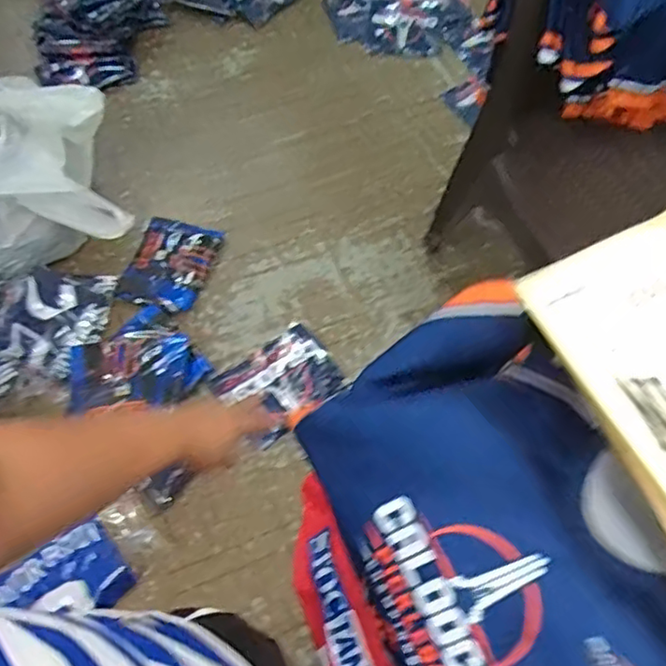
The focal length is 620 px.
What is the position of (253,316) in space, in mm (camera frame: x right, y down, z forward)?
(-190, -39, 1488)

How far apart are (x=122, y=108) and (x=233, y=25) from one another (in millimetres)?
474

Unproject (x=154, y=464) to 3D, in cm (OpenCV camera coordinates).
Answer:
(-14.4, 10.6, 50.5)

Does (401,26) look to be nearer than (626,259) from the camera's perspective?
No

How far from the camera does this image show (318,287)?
4.965 feet

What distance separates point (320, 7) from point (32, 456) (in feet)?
6.457

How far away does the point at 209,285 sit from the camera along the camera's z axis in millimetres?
1520

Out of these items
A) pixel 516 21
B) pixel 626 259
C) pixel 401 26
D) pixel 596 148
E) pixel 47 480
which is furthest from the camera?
pixel 401 26

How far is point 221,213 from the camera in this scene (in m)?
1.635

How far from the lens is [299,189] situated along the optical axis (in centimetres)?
166.9

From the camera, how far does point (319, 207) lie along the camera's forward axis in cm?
163.8

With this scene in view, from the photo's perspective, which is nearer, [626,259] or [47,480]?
[47,480]

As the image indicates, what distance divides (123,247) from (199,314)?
0.274 meters

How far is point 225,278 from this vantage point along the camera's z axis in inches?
60.28

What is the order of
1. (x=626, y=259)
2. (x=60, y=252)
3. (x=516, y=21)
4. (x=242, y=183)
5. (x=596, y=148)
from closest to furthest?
1. (x=626, y=259)
2. (x=516, y=21)
3. (x=596, y=148)
4. (x=60, y=252)
5. (x=242, y=183)

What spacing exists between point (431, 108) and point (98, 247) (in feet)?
3.191

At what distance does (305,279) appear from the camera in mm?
1533

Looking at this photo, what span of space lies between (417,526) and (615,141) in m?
0.874

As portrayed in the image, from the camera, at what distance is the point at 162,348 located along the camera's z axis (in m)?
1.368

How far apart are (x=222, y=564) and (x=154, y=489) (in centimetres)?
20.6

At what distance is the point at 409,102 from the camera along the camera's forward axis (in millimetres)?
1754

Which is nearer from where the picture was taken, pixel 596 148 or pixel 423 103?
pixel 596 148

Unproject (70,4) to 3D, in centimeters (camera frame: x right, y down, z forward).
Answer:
(-76.4, -95.8, 182.0)
